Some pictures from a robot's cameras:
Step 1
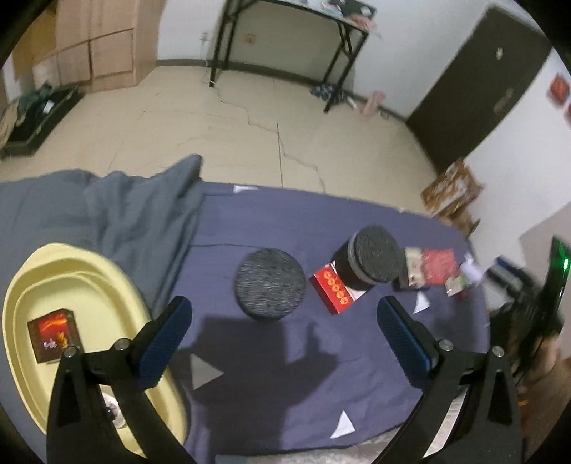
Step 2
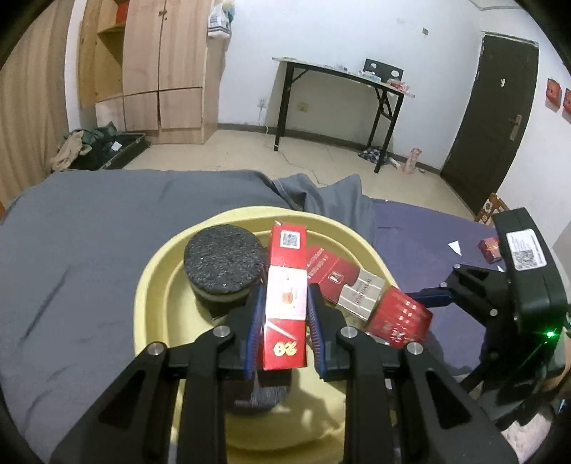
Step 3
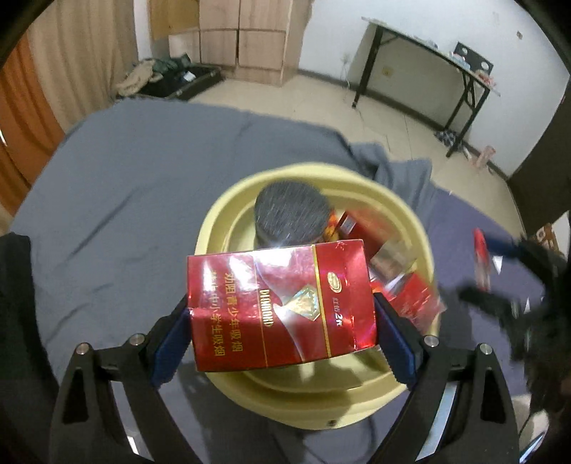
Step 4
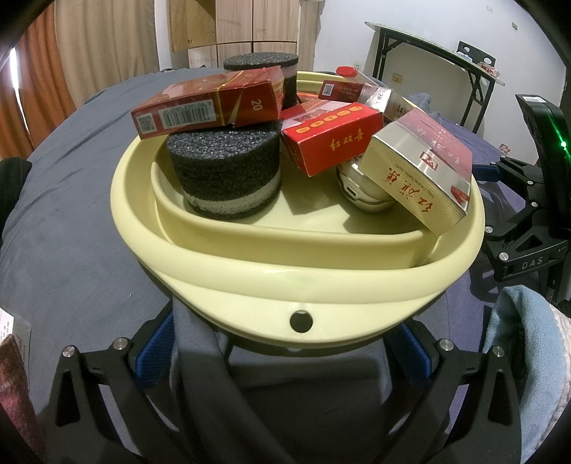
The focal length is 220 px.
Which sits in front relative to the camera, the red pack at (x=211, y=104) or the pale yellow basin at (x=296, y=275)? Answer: pale yellow basin
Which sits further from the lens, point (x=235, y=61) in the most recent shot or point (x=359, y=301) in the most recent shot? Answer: point (x=235, y=61) in the most recent shot
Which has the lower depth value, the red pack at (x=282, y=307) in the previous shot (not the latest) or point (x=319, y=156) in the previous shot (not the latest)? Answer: red pack at (x=282, y=307) in the previous shot (not the latest)
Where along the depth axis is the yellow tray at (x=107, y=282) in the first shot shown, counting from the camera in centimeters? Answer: 16
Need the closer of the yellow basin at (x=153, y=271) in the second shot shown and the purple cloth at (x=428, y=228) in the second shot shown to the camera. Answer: yellow basin
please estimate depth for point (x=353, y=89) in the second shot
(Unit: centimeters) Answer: 151
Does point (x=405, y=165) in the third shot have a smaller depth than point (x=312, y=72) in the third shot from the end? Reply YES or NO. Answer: YES
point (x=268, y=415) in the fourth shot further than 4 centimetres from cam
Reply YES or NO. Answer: YES
